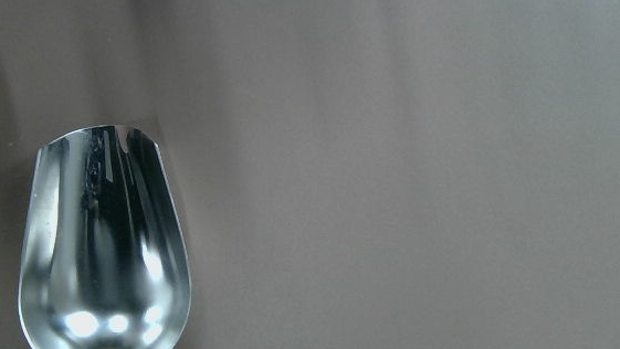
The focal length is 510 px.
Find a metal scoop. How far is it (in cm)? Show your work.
Pixel: (103, 252)
Endpoints: (19, 283), (190, 283)
Size in pixels = 190 - 19 = 171 px
Real size ≈ 9.6 cm
Distance from the camera = focal length · real size / size in pixels = 510 · 9.6 / 171 = 28.6 cm
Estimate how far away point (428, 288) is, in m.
0.340
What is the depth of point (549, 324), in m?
0.347
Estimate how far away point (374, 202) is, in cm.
33.2
